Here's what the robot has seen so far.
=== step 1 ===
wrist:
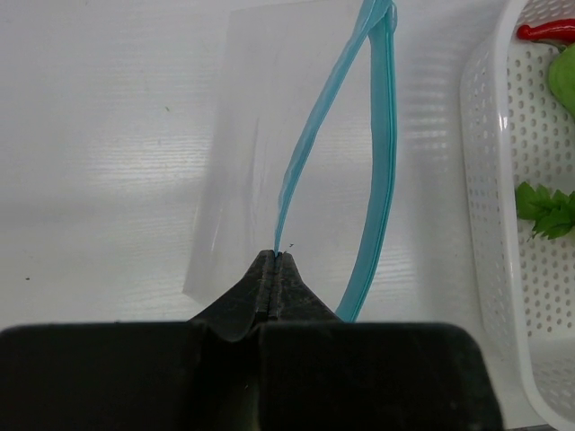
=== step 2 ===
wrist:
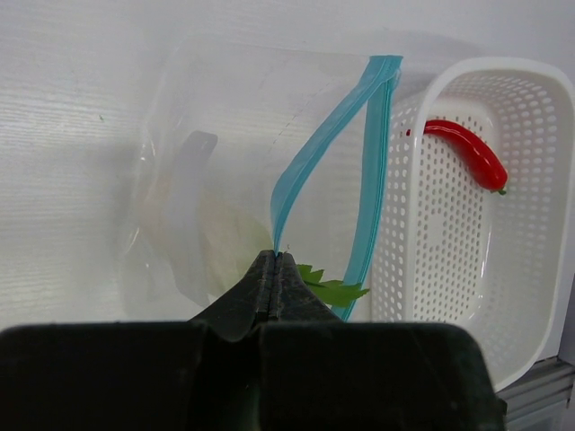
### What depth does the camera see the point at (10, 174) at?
24.2 cm

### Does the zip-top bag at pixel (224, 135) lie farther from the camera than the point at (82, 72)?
yes

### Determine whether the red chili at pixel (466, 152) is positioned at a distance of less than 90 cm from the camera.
yes

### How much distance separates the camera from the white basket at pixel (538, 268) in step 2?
42.7 cm

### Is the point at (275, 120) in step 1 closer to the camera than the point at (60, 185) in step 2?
no

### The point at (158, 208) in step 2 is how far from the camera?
28.9 cm

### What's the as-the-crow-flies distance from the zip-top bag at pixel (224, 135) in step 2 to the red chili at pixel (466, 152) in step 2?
27.7 cm

